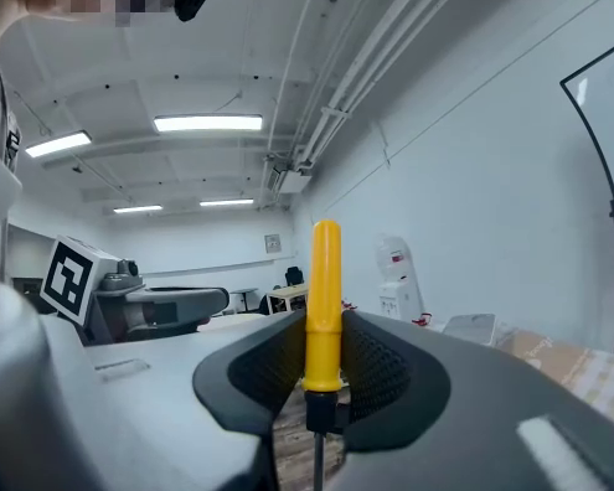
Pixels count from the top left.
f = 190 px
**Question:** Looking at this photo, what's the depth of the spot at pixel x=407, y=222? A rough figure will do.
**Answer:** 163 centimeters.

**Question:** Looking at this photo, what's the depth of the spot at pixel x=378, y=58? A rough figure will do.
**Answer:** 100 centimeters.

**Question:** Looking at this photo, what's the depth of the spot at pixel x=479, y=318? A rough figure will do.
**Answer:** 54 centimeters.

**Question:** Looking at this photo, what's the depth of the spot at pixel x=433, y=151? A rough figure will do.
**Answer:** 121 centimeters.

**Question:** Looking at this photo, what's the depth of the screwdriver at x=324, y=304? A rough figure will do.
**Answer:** 10 centimeters.

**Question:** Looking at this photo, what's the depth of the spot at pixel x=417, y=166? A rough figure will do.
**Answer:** 139 centimeters.

